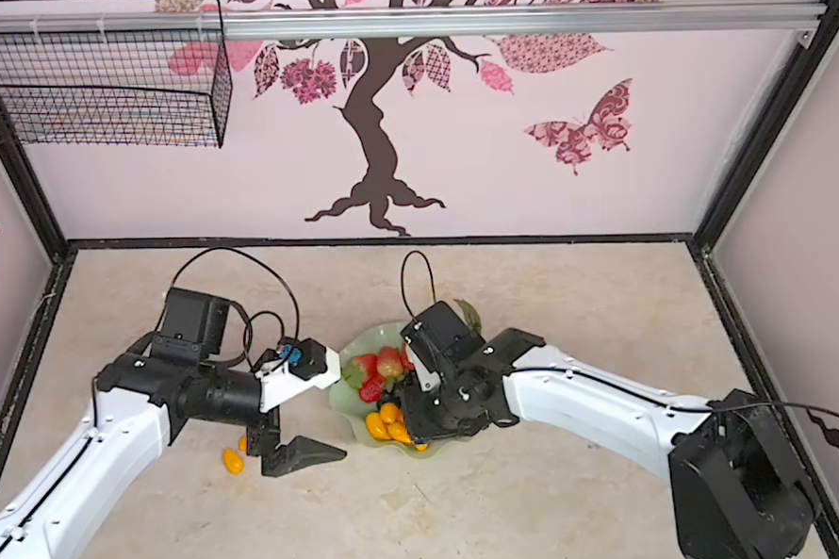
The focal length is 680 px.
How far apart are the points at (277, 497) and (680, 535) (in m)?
0.550
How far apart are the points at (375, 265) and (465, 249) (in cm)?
17.0
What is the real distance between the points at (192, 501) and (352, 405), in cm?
25.3
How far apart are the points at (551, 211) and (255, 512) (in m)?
0.734
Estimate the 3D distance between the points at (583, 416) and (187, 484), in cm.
57.5
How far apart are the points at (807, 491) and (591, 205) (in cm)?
79.7
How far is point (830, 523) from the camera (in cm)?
96.2
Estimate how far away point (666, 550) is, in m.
0.888
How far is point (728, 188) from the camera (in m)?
1.170
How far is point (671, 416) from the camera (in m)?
0.530
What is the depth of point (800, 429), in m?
1.047
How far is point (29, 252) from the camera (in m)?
1.204
